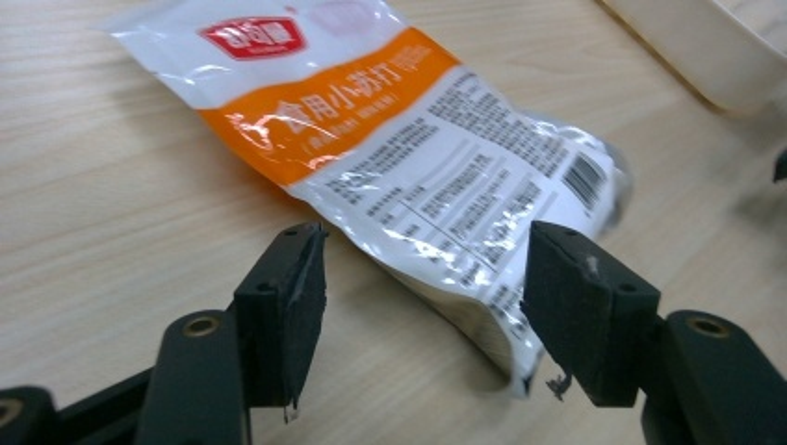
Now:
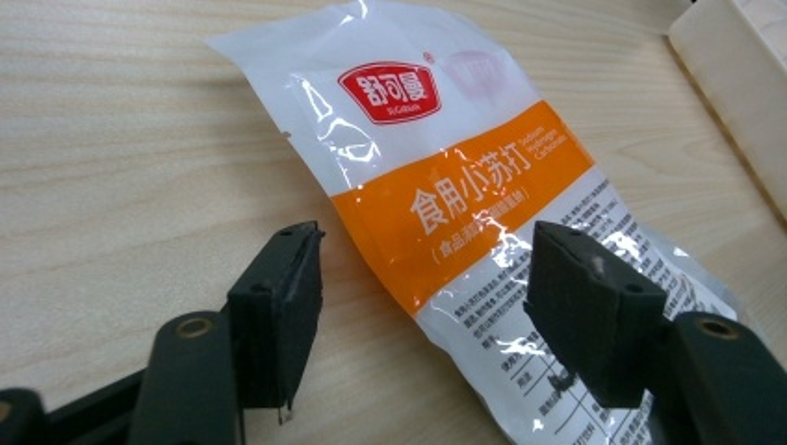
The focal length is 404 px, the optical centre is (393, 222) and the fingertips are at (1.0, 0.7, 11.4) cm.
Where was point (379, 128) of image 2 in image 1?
[241, 63]
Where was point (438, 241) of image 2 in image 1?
[308, 138]
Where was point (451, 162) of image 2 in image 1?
[319, 82]
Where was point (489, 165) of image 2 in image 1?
[357, 81]
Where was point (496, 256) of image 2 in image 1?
[365, 144]
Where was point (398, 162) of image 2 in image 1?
[261, 85]
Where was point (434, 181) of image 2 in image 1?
[299, 95]
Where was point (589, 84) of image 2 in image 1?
[475, 13]
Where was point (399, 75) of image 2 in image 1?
[262, 25]
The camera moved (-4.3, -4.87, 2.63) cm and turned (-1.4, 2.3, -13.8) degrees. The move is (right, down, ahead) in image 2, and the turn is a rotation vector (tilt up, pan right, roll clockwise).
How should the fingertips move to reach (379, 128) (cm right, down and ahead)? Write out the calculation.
Match in image 1: (241, 63)
Lens distortion: small
With the camera's turn undone = (241, 63) rotated by (1.4, -2.3, 13.8) degrees = (265, 15)
Shift in x = 265 - 379 = -114 px
Pixels from centre = 265 - 393 = -128 px
Depth = (focal length * move right - pixels from centre * move ahead) / shift = (404 * (-4.3) - (-128) * 2.63) / (-114) = (-1737.2 - (-336.64)) / (-114) = -1400.56 / (-114) = 12.3 cm
Right of the camera = (x - centre x) * depth / focal length = (379 - 393) * 12.3 / 404 = -0.4 cm
Down from the camera = (y - centre y) * depth / focal length = (128 - 222) * 12.3 / 404 = -2.9 cm
Offset = (right, down, depth) - fingertips = (-0.4, -2.9, 12.3) - (1.0, 0.7, 11.4) = (-1.4, -3.6, 0.9) cm
Is that point where the fingertips would close? no
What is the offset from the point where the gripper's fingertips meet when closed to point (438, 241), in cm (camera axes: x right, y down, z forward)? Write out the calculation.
Match in image 1: (308, 138)
Lens distortion: small
With the camera's turn undone = (308, 138) rotated by (1.4, -2.3, 13.8) degrees = (315, 107)
Shift in y = 107 - 241 = -134 px
Pixels from centre = 107 - 222 = -115 px
Depth = (focal length * move down - pixels from centre * move ahead) / shift = (404 * (-4.87) - (-115) * 2.63) / (-134) = (-1967.48 - (-302.45)) / (-134) = -1665.03 / (-134) = 12.4 cm
Right of the camera = (x - centre x) * depth / focal length = (438 - 393) * 12.4 / 404 = 1.4 cm
Down from the camera = (y - centre y) * depth / focal length = (241 - 222) * 12.4 / 404 = 0.6 cm
Offset = (right, down, depth) - fingertips = (1.4, 0.6, 12.4) - (1.0, 0.7, 11.4) = (0.4, -0.1, 1.0) cm
Is that point where the fingertips would close? maybe
